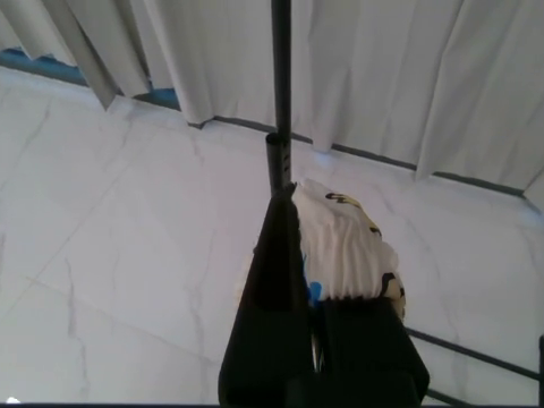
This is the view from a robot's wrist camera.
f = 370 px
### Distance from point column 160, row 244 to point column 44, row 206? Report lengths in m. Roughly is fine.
0.5 metres

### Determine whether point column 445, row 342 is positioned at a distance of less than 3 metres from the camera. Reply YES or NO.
YES

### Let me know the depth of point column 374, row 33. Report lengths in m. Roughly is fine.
1.1 metres

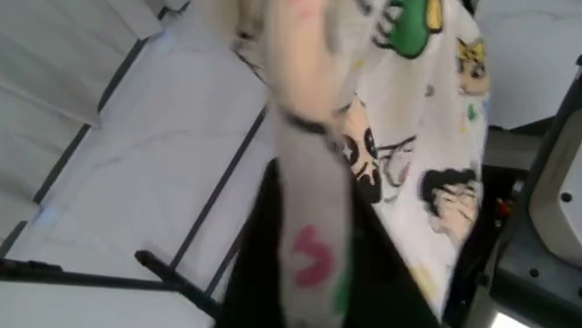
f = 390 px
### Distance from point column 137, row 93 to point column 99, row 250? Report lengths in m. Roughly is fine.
0.6 metres

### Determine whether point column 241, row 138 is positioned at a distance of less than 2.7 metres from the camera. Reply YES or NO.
YES

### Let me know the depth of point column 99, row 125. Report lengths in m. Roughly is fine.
1.4 metres

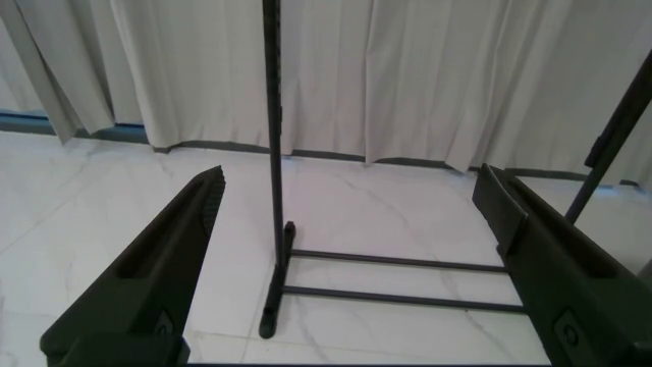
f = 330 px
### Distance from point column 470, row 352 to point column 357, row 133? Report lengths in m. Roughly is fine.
1.0 metres

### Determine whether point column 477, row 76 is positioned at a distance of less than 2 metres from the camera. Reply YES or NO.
YES

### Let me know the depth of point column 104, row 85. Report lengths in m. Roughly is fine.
1.5 metres

